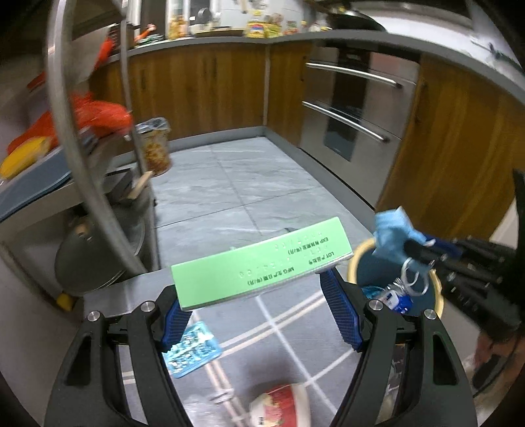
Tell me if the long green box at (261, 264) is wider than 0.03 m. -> Nope.
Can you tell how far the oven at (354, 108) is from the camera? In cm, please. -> Approximately 67.1 cm.
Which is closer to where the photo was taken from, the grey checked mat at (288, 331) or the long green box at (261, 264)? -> The long green box.
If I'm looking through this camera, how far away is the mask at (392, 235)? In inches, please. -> 6.2 in or so.
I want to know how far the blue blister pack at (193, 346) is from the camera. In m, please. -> Looks like 0.266 m.
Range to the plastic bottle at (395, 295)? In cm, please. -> It's 41.8 cm away.
